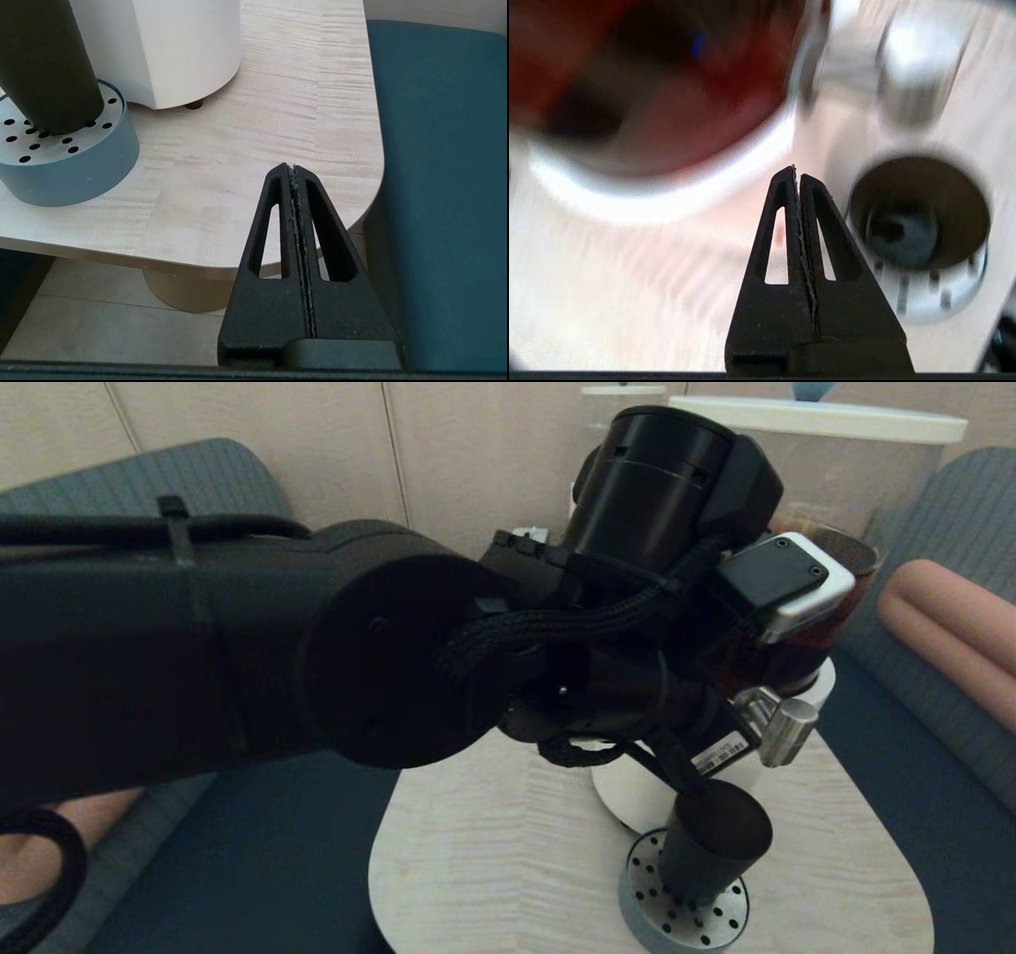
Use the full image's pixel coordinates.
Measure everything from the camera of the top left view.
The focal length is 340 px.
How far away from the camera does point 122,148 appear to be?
287mm

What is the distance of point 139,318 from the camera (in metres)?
0.940

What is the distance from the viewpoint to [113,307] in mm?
968

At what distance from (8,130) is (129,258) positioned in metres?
0.145

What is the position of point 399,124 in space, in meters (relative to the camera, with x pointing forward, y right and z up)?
(0.657, 0.285, 0.127)

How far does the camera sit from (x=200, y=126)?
341 mm

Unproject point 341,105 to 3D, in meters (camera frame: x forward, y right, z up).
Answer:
(0.344, 0.090, 0.086)

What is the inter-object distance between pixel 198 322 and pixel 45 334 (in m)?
0.402

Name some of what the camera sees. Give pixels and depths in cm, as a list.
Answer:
- cup [26,63]: 22.8 cm

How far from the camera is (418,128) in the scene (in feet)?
2.120

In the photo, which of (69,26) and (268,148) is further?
(268,148)

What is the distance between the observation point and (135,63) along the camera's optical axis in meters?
0.303

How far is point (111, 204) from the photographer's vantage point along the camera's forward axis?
0.280 metres

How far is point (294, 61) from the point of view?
41.0 centimetres

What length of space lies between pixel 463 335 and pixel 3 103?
550 mm

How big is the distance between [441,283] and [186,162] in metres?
0.377

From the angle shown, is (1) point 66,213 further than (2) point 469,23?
No
